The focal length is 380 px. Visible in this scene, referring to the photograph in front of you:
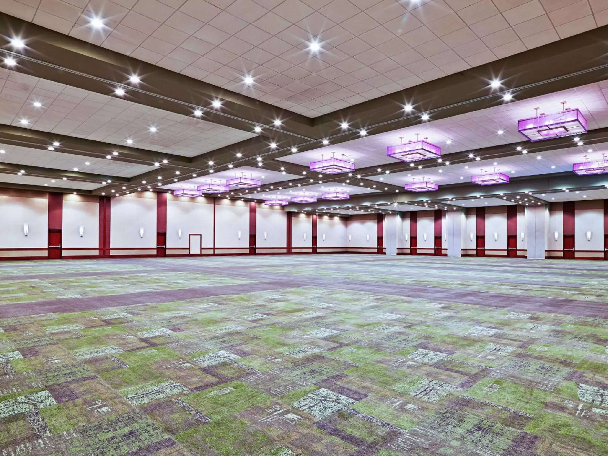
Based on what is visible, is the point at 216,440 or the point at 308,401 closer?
the point at 216,440

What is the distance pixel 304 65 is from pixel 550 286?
10.3 m

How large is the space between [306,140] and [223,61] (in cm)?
553

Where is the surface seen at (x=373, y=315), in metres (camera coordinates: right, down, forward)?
(1.35, 1.68, 7.20)

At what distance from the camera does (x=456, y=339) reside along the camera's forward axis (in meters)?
5.40

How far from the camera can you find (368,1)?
6.69m

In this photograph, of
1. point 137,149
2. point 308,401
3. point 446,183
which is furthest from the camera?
point 446,183

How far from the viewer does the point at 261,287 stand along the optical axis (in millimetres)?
11458

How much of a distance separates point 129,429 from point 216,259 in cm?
2712

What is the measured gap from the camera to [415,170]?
70.0 feet

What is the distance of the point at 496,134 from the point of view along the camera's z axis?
1431 cm

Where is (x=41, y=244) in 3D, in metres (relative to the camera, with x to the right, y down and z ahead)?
(-19.27, 1.20, 28.15)

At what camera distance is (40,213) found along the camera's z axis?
28292 millimetres

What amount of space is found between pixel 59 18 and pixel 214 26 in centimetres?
288

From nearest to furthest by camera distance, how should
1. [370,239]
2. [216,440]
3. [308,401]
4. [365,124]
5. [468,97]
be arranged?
[216,440], [308,401], [468,97], [365,124], [370,239]

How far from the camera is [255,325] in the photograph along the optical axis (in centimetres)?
634

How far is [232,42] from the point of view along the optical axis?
808 cm

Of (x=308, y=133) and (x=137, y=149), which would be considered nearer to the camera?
(x=308, y=133)

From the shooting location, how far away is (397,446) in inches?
104

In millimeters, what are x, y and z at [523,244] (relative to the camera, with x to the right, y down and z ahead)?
(21287, 1556, 35838)

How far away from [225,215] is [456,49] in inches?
1196

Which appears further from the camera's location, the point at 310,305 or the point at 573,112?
the point at 573,112

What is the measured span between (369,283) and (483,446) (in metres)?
10.1
